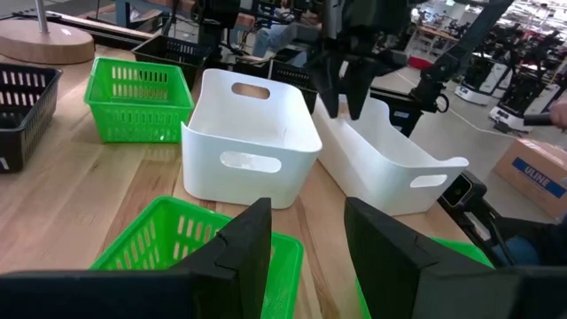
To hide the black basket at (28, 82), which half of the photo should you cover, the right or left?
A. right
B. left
B
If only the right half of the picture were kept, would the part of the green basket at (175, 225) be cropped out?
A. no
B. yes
B
